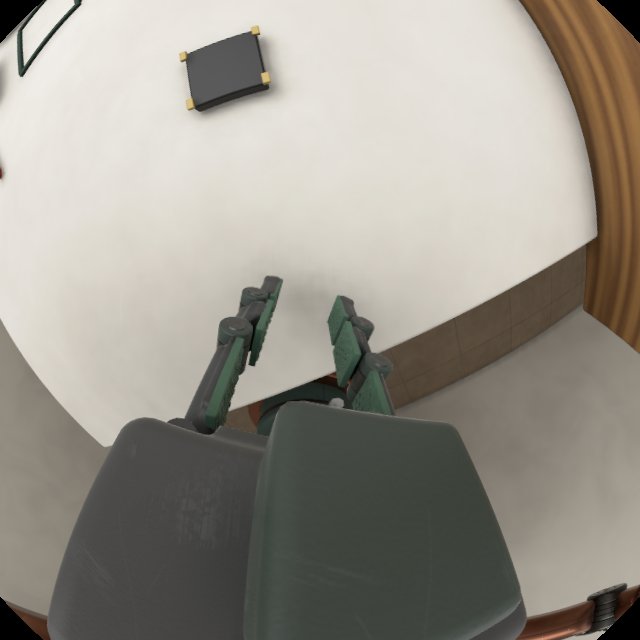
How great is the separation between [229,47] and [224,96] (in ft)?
0.158

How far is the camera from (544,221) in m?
0.185

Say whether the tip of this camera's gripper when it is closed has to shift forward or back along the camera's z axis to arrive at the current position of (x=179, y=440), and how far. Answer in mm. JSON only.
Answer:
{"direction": "back", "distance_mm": 132}

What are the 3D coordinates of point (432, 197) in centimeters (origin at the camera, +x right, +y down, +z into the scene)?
(9.4, -10.3, 18.2)

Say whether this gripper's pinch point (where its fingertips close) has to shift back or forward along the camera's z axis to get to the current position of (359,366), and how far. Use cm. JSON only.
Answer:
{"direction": "back", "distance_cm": 4.4}

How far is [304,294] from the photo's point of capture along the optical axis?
8.73 inches

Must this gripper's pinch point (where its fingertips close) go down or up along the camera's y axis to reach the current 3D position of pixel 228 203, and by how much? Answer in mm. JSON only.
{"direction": "up", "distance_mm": 89}

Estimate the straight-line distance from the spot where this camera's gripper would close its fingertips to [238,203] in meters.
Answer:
0.105

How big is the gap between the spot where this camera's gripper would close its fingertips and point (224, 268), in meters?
0.090

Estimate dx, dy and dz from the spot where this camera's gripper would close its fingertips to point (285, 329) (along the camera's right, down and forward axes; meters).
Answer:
(-0.023, 0.013, 0.066)

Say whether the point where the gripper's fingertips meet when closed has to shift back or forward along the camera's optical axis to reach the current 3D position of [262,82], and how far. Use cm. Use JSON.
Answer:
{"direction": "back", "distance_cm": 4.8}

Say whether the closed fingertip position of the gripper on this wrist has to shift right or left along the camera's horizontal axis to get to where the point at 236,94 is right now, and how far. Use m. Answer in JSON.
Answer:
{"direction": "left", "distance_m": 0.053}

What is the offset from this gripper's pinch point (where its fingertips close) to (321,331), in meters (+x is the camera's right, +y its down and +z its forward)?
(0.011, 0.015, 0.068)

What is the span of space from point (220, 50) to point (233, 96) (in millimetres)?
48

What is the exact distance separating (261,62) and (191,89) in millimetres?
57

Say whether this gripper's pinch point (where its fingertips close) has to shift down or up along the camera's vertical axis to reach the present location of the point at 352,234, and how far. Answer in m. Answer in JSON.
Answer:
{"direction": "up", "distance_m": 0.065}

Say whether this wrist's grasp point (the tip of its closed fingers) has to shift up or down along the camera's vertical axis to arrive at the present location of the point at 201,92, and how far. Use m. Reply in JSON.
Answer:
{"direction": "up", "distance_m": 0.168}

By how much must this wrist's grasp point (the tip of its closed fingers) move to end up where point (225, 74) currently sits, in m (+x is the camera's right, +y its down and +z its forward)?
(-0.061, -0.179, -0.055)

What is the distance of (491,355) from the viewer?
49.66 inches

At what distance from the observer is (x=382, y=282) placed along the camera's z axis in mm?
218
